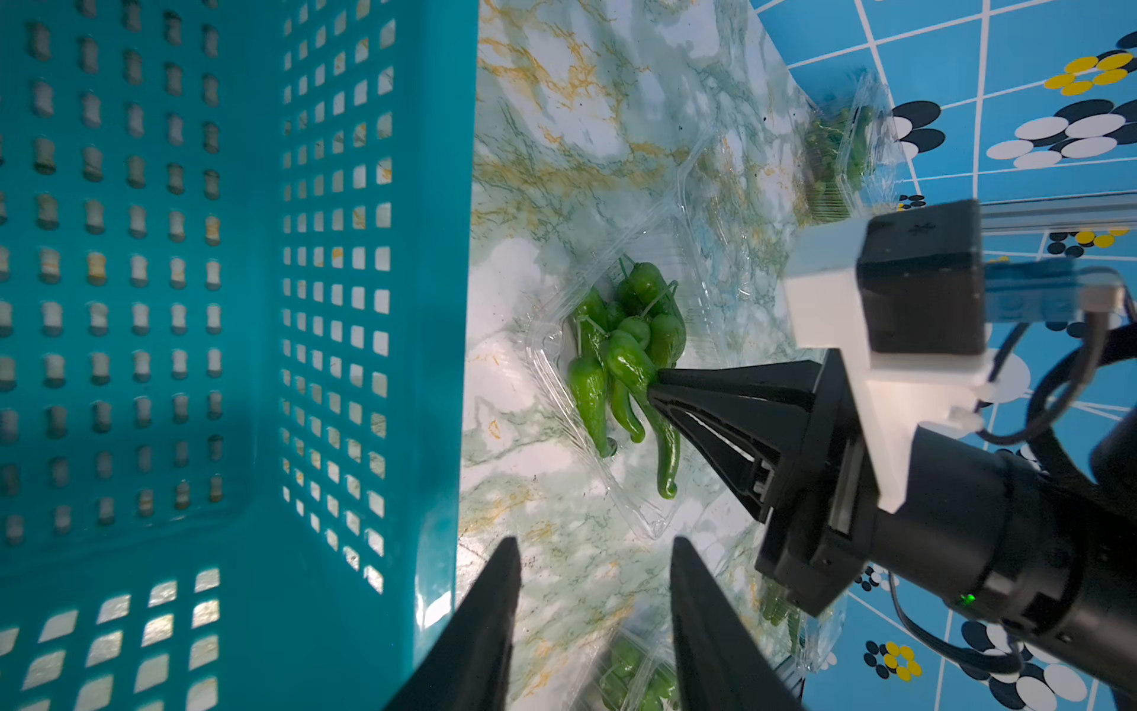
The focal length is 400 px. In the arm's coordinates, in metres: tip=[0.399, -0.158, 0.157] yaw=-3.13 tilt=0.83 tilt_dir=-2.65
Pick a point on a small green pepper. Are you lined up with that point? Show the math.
Small green pepper: pixel (633, 324)
Where the gripper would land if lowered vertically: (386, 420)
Gap right in the picture: about 0.137 m
Gap up in the picture: about 0.037 m
Picture right, in the arm's axes = (cos(yaw), sin(yaw)) = (cos(-3.13), sin(-3.13)) = (-1.000, -0.012)
Picture up, in the arm's axes = (-sin(yaw), cos(yaw)) = (0.012, -1.000)
Move = gap right * picture right + gap up * picture up = 0.137 * (-1.000, -0.012) + 0.037 * (0.012, -1.000) = (-0.137, -0.039) m
New position = tip + move = (0.399, -0.158) + (-0.137, -0.039) = (0.262, -0.197) m
Length of the move = sqrt((-0.137)^2 + (-0.039)^2) = 0.142 m
Lined up (within 0.02 m)? 0.142 >= 0.02, so no
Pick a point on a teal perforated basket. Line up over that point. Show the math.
Teal perforated basket: pixel (238, 146)
Where the gripper would land if lowered vertically: (386, 420)
Gap right in the picture: about -0.046 m
Gap up in the picture: about 0.111 m
Picture right, in the arm's axes = (cos(yaw), sin(yaw)) = (cos(-3.13), sin(-3.13)) = (-1.000, -0.012)
Picture up, in the arm's axes = (-sin(yaw), cos(yaw)) = (0.012, -1.000)
Move = gap right * picture right + gap up * picture up = -0.046 * (-1.000, -0.012) + 0.111 * (0.012, -1.000) = (0.047, -0.110) m
New position = tip + move = (0.399, -0.158) + (0.047, -0.110) = (0.446, -0.268) m
Length of the move = sqrt(0.047^2 + (-0.110)^2) = 0.120 m
Lined up already (within 0.02 m)? 0.120 >= 0.02, so no
